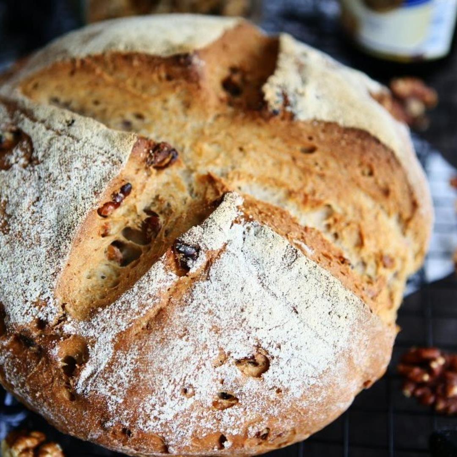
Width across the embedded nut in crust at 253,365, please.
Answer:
10 millimetres
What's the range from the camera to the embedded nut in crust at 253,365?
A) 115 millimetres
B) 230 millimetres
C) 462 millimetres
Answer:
C
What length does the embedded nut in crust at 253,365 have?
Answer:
15 millimetres
